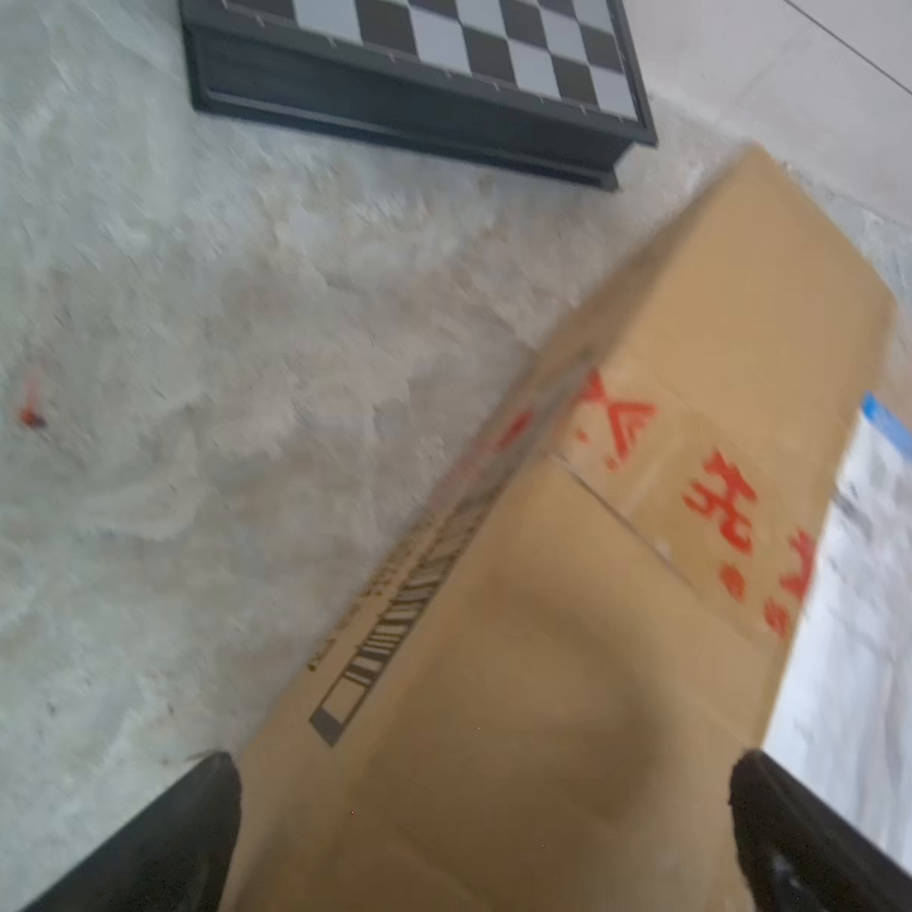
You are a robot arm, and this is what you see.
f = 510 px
**Within the frame, could more equal-width items be lined up side by side to the left of the label at (885, 591) than to its right?**
Yes.

**If the camera image were accidentally flipped horizontally once, which side of the gripper would the label at (885, 591) be on, right or left?**
Left.

